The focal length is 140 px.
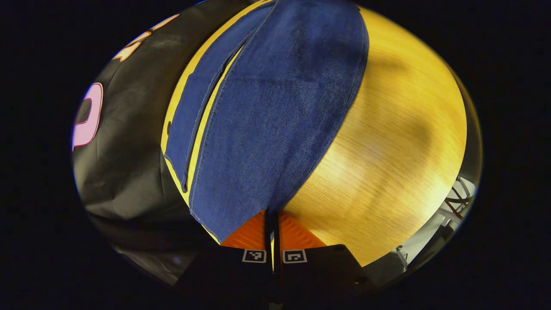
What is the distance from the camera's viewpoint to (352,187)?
0.322 ft

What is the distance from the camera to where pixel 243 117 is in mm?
159

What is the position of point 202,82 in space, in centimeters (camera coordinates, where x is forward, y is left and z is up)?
(23.0, 16.2, 18.9)

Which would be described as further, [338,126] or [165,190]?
[165,190]

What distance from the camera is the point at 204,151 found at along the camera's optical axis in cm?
21.4

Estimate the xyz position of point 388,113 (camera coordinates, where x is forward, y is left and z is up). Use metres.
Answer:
(0.076, -0.089, 0.040)

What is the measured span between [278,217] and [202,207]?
0.20 meters

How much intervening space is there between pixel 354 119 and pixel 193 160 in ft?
0.95

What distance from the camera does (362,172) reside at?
93 millimetres

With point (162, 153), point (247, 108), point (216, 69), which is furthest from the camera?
point (162, 153)

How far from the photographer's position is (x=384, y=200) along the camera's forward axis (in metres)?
0.08

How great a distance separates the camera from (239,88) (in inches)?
6.35

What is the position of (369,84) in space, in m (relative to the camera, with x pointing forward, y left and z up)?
(0.080, -0.080, 0.071)

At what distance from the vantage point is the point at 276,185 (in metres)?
0.14

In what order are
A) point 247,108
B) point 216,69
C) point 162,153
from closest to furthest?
1. point 247,108
2. point 216,69
3. point 162,153

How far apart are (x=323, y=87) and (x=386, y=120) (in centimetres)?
6.3

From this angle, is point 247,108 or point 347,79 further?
point 247,108

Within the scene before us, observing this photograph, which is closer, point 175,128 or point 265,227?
point 265,227

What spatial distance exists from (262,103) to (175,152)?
0.33 meters

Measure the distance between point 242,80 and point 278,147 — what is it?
0.393ft

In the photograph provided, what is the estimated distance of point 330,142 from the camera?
107mm

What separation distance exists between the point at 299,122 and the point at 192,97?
0.29 meters

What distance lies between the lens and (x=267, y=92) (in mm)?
137
